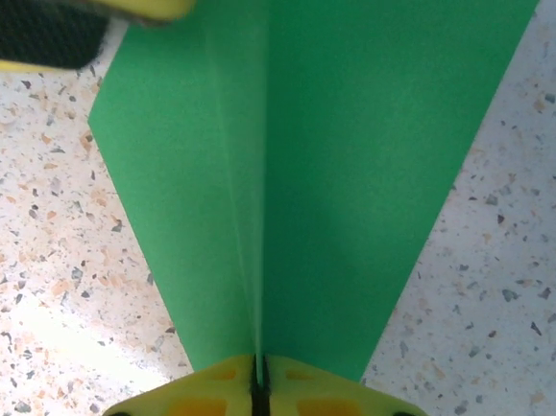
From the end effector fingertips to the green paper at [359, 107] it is 7.4 cm.
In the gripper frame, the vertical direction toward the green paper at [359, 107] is up.
